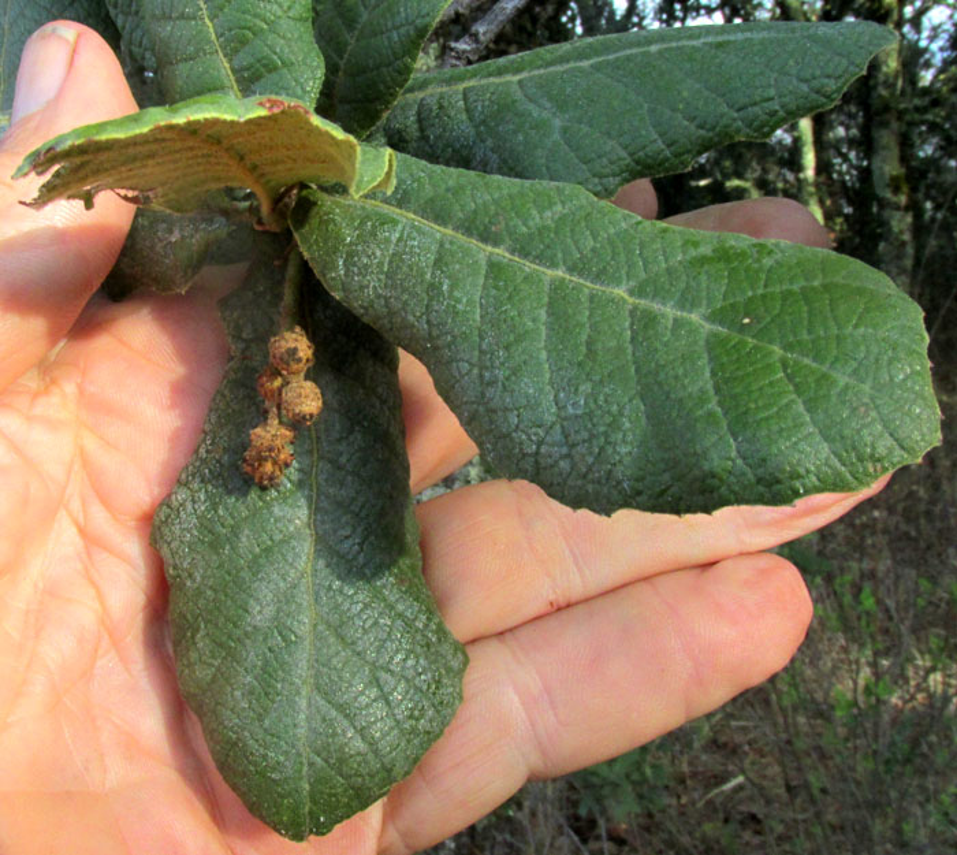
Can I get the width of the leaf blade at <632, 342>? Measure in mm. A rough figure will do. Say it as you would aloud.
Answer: Thirty-one millimetres
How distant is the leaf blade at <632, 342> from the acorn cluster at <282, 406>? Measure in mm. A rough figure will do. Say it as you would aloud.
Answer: Forty-five millimetres
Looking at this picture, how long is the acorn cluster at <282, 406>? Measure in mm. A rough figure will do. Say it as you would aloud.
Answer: Twenty millimetres
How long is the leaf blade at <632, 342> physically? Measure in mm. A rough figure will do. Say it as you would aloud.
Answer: Seventy-two millimetres
